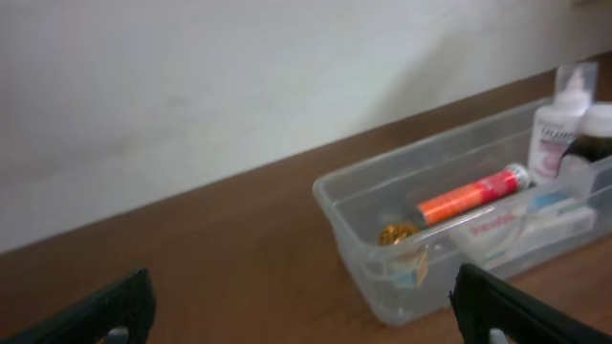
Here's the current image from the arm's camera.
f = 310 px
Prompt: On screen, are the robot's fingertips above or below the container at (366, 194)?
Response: below

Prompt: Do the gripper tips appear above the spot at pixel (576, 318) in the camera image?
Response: yes

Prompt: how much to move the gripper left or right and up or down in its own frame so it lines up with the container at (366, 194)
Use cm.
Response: right 6.6 centimetres, down 10.1 centimetres

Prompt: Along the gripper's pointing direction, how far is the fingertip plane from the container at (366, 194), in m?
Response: 0.229 metres

